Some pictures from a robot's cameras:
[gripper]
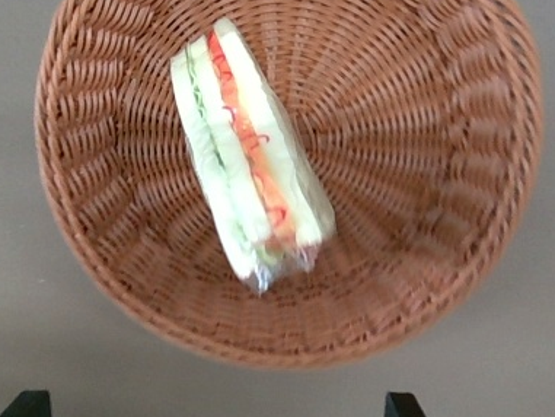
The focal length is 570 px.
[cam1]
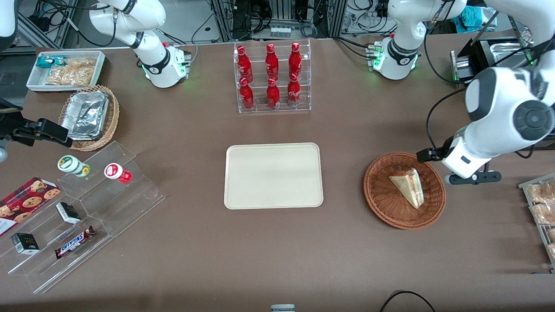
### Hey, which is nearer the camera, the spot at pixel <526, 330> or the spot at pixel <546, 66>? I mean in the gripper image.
The spot at pixel <546, 66>

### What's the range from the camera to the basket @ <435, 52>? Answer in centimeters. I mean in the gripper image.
About 35.1 centimetres

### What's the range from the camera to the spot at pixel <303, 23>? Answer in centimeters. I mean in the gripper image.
About 34.5 centimetres

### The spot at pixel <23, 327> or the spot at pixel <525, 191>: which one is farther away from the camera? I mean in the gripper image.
The spot at pixel <23, 327>

